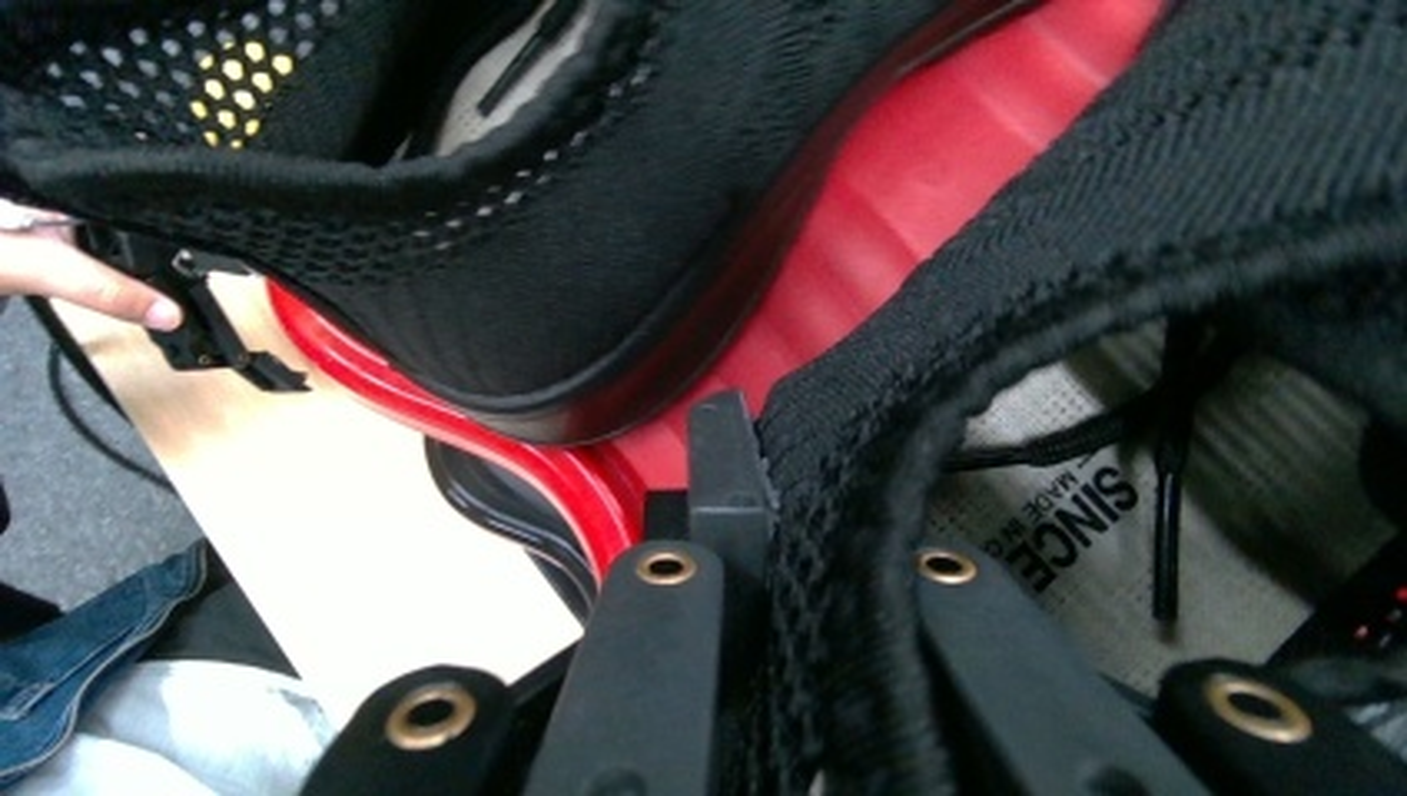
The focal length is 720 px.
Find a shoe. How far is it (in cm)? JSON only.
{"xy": [545, 257], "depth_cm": 11.1}
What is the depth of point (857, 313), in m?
0.177
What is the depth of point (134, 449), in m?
1.047
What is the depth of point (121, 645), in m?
0.514
